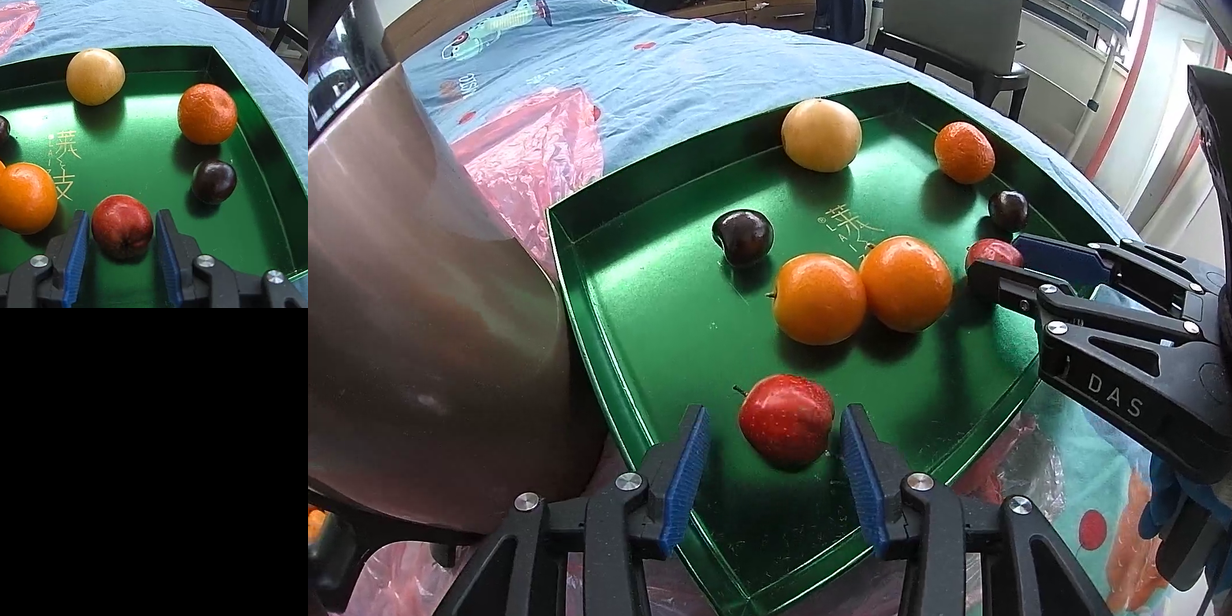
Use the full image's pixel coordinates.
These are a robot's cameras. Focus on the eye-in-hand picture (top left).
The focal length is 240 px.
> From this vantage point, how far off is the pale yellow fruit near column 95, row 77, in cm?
18.3 cm
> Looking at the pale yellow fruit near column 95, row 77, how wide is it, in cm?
5.0 cm
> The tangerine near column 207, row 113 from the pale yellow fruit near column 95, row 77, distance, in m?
0.092 m
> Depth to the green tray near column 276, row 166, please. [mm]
139 mm
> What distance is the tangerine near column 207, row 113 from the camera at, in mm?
149 mm
